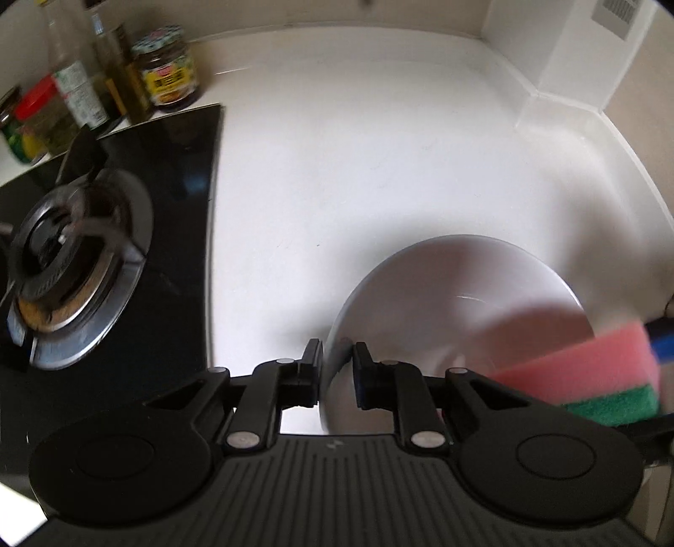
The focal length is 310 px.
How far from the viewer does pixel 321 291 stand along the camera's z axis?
21.8 centimetres

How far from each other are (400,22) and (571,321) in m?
0.405

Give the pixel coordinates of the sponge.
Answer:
(590, 375)

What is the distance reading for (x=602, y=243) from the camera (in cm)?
25.2

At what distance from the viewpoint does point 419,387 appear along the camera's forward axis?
0.274 ft

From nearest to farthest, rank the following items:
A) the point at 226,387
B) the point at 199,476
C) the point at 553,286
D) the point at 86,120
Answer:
1. the point at 199,476
2. the point at 226,387
3. the point at 553,286
4. the point at 86,120

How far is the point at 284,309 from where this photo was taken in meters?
0.212

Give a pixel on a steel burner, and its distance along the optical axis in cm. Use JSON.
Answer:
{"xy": [72, 261], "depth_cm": 17.4}

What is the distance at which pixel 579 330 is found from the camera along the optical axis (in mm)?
137

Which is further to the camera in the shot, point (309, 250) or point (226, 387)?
point (309, 250)

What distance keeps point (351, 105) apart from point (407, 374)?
0.303m

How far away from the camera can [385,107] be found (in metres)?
0.307

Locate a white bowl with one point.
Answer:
(455, 307)

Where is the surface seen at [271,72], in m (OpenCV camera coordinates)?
(-0.084, -0.255, 0.331)

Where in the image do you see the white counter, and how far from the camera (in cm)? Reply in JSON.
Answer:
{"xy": [379, 147], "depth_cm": 28.0}

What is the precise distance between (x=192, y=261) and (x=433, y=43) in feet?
1.341

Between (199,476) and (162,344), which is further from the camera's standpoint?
(162,344)

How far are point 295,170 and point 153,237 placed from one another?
0.134 metres

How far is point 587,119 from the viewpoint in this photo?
0.966ft

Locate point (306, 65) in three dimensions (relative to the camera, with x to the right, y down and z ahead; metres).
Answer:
(-0.040, -0.270, 0.340)

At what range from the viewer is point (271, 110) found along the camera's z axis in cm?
29.8
